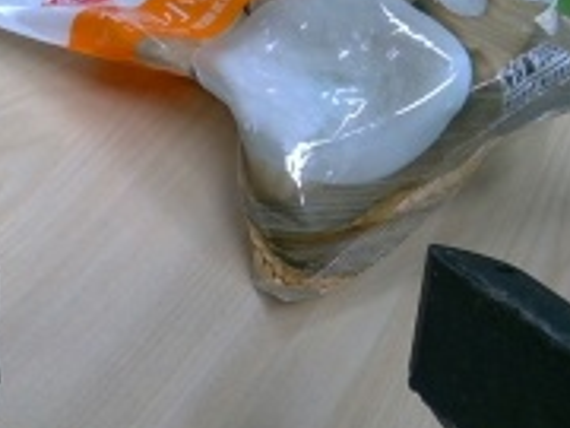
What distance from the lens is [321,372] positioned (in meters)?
0.196

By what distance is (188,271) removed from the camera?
0.209 metres

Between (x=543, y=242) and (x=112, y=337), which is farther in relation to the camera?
(x=543, y=242)

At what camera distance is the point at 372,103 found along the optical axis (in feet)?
0.733

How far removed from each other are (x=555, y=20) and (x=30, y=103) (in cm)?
18.7

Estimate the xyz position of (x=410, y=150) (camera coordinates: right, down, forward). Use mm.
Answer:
(36, -19, 221)

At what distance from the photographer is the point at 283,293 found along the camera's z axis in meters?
0.208

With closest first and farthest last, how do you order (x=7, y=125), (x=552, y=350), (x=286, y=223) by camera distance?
(x=552, y=350) → (x=286, y=223) → (x=7, y=125)

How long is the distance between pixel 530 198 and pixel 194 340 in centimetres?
13.9

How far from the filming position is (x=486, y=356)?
9.2 cm

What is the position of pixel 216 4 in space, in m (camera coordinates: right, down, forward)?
(-0.026, -0.078, 0.260)

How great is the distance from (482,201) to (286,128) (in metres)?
0.086

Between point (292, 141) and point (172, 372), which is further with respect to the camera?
point (292, 141)

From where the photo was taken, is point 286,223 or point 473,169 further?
point 473,169

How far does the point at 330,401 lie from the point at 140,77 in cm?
14.7

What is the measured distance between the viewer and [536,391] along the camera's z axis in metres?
0.083

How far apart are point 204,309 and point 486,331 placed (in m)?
0.119

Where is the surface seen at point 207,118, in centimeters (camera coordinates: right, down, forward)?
(-3.0, -3.6, 26.0)

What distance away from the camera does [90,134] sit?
0.787 ft

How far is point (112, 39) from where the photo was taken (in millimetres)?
246

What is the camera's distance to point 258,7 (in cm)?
25.6

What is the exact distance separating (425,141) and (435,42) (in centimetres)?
3.7

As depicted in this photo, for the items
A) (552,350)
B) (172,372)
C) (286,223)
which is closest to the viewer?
(552,350)
